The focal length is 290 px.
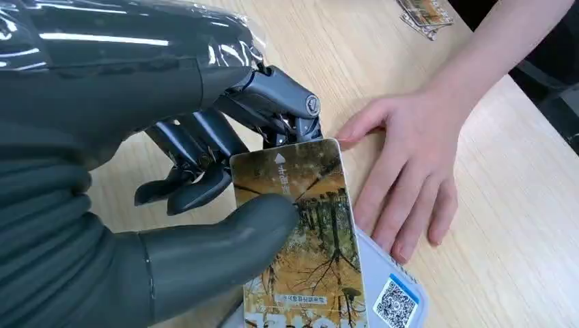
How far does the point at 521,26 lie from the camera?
309 mm

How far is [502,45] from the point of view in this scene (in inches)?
12.02

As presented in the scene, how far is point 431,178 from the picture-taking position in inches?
10.25

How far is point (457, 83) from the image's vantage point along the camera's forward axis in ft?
0.94
